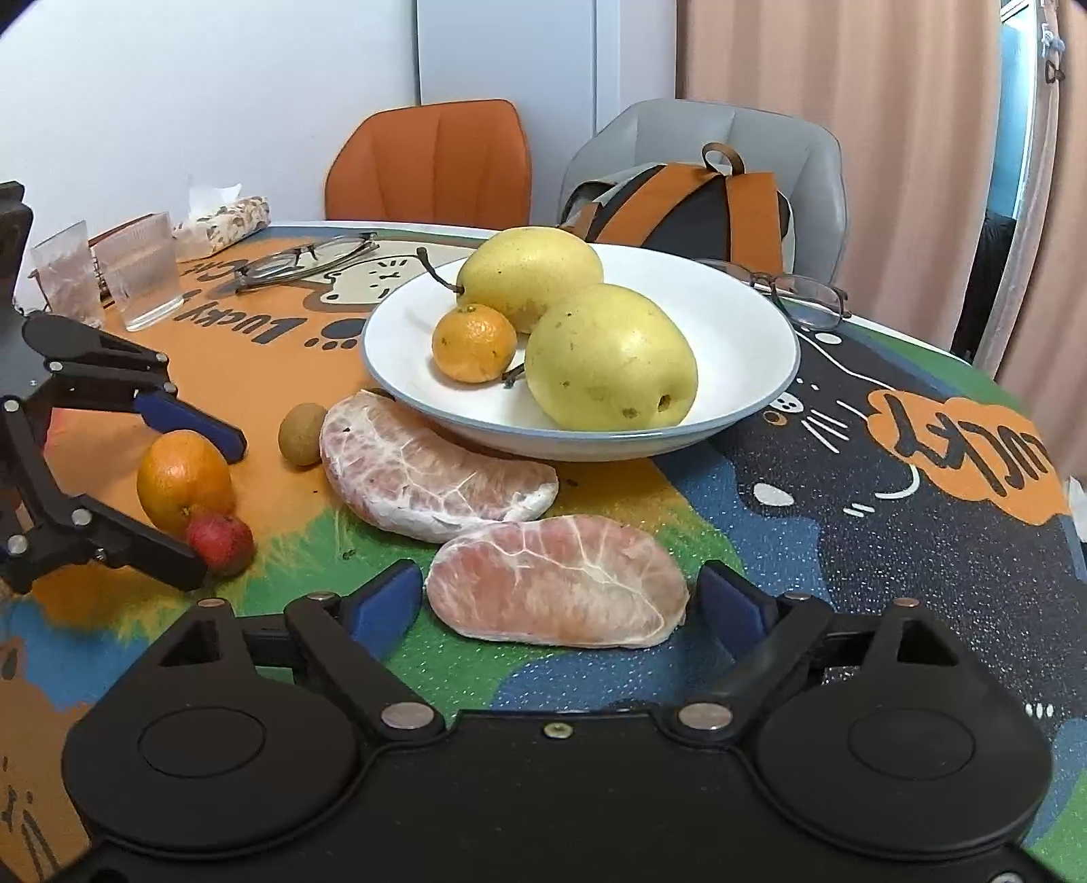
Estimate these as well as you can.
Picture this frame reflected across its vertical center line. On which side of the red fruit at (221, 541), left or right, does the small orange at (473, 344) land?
left
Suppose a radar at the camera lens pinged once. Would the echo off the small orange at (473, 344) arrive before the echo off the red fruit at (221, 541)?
no
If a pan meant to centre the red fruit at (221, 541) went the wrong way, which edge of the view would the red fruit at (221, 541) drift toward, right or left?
left
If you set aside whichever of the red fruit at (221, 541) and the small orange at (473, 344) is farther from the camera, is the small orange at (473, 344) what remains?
no
